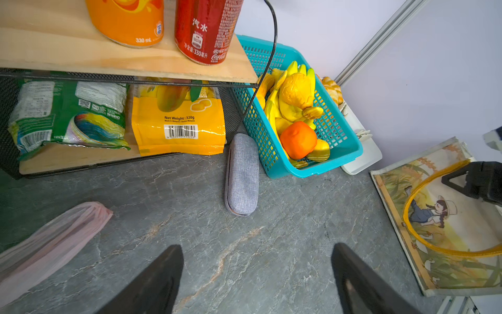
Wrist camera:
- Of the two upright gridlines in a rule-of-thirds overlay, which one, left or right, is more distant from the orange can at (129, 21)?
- Right.
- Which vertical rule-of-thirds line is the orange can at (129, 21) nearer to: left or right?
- Left.
